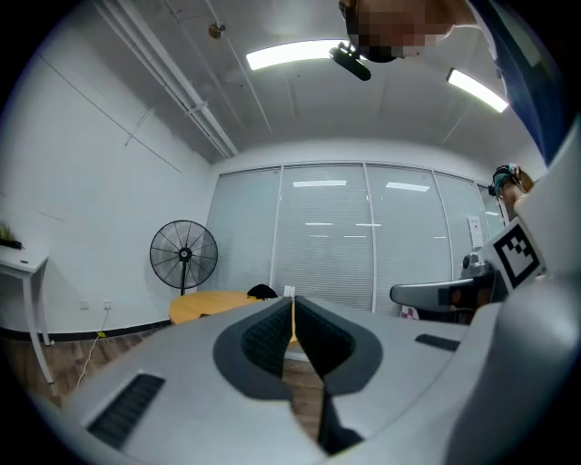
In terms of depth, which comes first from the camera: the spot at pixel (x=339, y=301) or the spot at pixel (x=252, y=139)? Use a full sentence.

Of the two, the spot at pixel (x=339, y=301) and the spot at pixel (x=252, y=139), the one nearest the camera is the spot at pixel (x=339, y=301).

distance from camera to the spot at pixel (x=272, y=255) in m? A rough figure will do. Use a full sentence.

The range from the camera to the spot at pixel (x=272, y=255) is 1.5 m.

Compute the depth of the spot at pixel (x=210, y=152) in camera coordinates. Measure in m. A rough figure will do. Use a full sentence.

The camera depth at the spot at pixel (x=210, y=152) is 2.0 m.

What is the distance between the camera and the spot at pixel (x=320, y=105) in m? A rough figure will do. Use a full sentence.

Seen from the camera, the spot at pixel (x=320, y=105) lies at a depth of 1.8 m.

